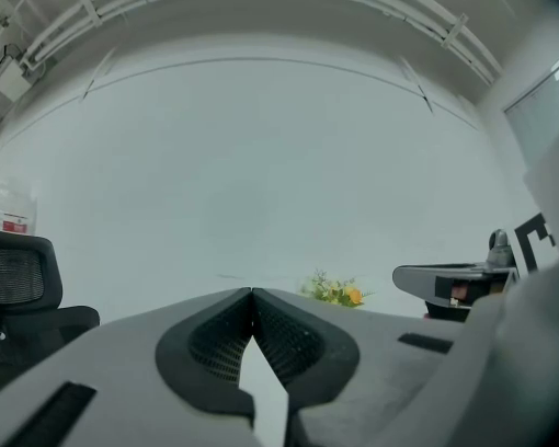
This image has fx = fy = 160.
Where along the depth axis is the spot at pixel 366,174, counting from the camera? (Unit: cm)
63.3
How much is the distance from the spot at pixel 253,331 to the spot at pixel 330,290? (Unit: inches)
15.6
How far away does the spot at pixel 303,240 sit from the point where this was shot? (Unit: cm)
55.9
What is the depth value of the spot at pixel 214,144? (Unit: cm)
56.4
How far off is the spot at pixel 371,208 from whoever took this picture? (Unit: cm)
61.2
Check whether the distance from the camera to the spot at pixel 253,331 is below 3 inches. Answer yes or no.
no
